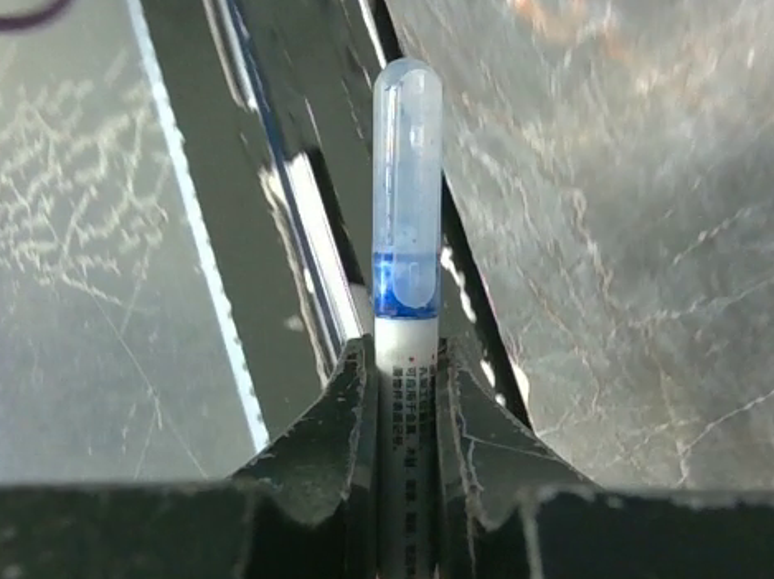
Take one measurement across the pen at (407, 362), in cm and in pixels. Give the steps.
Real size ≈ 1.0 cm
Edge pixels: (377, 362), (436, 362)
Size in the image = 436 - 377 = 59 px
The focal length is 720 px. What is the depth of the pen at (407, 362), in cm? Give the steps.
Depth = focal length · real size / size in the image = 720 · 1.0 / 59 = 12.2 cm
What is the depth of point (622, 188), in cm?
18.3
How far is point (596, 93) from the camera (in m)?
0.185
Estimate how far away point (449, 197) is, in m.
0.219
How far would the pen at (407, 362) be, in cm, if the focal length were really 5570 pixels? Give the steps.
Depth = focal length · real size / size in the image = 5570 · 1.0 / 59 = 94.4 cm
